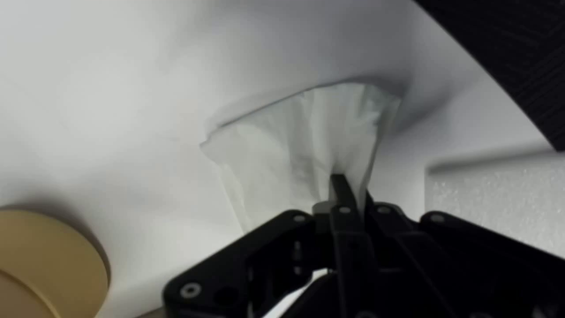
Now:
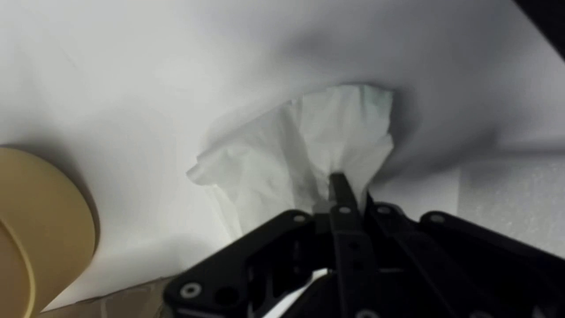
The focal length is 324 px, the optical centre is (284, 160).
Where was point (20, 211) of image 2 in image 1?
[40, 273]
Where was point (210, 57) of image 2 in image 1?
[198, 109]
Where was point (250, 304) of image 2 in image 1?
on the gripper
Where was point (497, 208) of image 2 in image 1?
[456, 211]
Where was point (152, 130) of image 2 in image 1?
[150, 178]
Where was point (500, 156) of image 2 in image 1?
[455, 169]
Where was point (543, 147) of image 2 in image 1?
[488, 158]
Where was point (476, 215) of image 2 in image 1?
hidden
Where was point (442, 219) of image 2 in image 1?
on the gripper
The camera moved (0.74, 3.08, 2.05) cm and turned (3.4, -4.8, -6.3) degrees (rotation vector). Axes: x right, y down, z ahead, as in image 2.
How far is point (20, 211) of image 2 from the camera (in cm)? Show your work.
In image 1: (40, 273)
Lens distortion: small
Corrected for the turn = (40, 273) rotated by (-3.4, 4.8, 6.3) degrees = (65, 262)
Shift in y = 262 − 211 = 51 px
Pixels from centre = 262 − 160 = 102 px
Depth = (focal length × move down − pixels from centre × move ahead) ÷ shift = (324 × 3.08 − 102 × 2.05) ÷ 51 = (997.92 − 209.1) ÷ 51 = 788.82 ÷ 51 = 15.5 cm
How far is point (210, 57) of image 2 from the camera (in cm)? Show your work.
In image 1: (198, 109)
Lens distortion: small
Corrected for the turn = (198, 109) rotated by (-3.4, 4.8, 6.3) degrees = (232, 122)
Shift in y = 122 − 57 = 65 px
Pixels from centre = 122 − 160 = -38 px
Depth = (focal length × move down − pixels from centre × move ahead) ÷ shift = (324 × 3.08 − (-38) × 2.05) ÷ 65 = (997.92 − (-77.9)) ÷ 65 = 1075.82 ÷ 65 = 16.6 cm
